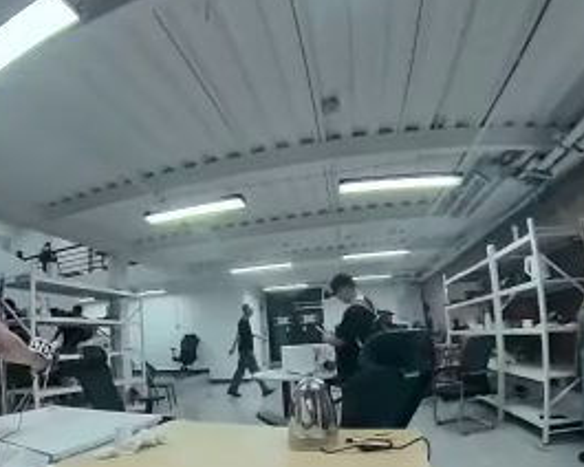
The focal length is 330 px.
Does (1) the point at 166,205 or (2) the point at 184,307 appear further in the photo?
(2) the point at 184,307

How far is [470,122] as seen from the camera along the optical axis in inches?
116.01

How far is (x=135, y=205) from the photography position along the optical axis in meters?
3.858

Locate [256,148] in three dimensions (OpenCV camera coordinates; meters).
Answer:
(-0.322, -0.804, 3.207)

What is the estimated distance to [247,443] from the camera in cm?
88.9

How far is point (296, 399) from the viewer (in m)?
0.897

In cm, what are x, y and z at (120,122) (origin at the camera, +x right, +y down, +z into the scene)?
(-133.7, -95.0, 252.9)

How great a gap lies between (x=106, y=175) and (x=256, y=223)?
226.5cm

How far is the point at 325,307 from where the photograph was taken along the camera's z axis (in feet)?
16.789

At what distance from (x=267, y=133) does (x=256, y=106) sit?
1.202ft

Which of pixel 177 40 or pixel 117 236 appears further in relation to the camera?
pixel 117 236

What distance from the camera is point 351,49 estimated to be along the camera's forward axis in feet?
7.145

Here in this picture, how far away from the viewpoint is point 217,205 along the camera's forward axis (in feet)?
11.252

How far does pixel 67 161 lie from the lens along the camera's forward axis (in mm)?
2827

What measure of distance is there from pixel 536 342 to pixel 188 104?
13.272 feet

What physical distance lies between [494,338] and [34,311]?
16.323 feet

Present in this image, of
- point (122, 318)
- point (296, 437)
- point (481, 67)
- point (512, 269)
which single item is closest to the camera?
point (296, 437)

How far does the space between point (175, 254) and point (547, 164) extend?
190.90 inches

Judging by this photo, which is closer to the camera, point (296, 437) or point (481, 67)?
point (296, 437)

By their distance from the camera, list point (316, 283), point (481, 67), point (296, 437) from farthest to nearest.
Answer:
point (316, 283) → point (481, 67) → point (296, 437)

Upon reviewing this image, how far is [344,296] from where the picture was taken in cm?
267.5

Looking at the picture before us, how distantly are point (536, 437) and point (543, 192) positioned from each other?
2.522 meters

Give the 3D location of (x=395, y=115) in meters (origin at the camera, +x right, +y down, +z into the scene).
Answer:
(0.870, -1.016, 2.865)
